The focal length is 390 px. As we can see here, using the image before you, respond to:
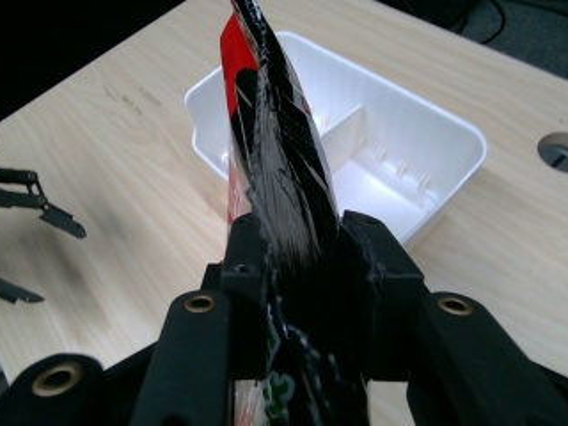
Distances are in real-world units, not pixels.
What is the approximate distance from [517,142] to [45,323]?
488 millimetres

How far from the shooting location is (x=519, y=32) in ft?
4.531

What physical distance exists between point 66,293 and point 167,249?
10.9 centimetres

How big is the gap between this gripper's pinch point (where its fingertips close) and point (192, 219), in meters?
0.295

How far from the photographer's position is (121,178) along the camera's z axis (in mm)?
433

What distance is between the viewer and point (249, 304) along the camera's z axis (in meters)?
0.075

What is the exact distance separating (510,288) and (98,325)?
0.356 m

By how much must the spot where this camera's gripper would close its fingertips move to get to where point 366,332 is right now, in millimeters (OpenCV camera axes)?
(13, 17, -35)

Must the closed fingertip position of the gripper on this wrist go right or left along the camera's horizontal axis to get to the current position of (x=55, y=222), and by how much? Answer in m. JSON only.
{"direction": "left", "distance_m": 0.201}

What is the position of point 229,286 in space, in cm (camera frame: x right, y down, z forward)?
(-1.1, 1.4, 7.4)

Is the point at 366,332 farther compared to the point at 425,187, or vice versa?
the point at 425,187

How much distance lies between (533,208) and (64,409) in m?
0.389

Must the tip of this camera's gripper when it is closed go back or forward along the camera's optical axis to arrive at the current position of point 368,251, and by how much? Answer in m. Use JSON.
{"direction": "back", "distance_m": 0.032}

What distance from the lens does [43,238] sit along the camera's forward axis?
1.334 ft

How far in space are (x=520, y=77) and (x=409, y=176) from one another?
184 mm

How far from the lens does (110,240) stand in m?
0.393

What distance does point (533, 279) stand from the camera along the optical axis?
31.7cm

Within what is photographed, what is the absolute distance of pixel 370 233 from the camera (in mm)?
89

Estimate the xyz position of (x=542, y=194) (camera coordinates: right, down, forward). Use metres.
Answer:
(0.230, -0.017, 0.353)

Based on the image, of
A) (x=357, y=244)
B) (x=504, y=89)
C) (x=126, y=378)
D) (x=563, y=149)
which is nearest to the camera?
(x=126, y=378)

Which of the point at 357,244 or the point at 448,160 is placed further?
the point at 448,160

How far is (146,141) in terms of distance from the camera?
0.457 meters

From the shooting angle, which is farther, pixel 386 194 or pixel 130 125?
pixel 130 125

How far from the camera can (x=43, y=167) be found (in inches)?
18.13

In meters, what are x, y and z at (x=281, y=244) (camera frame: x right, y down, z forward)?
(-0.001, 0.007, 0.081)

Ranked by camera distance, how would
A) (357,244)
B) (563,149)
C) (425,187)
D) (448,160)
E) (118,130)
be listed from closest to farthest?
1. (357,244)
2. (448,160)
3. (425,187)
4. (563,149)
5. (118,130)

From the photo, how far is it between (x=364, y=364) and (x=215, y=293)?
0.109ft
